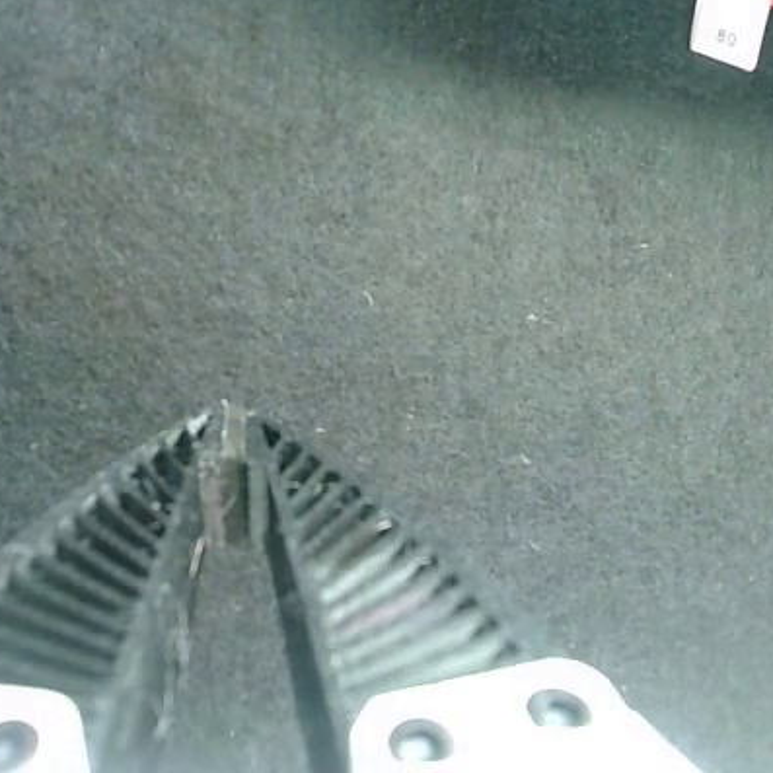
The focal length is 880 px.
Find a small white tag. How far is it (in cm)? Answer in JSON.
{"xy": [729, 28], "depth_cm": 17.9}
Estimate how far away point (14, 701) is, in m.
0.07
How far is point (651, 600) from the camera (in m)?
0.16
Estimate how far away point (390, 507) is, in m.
0.10
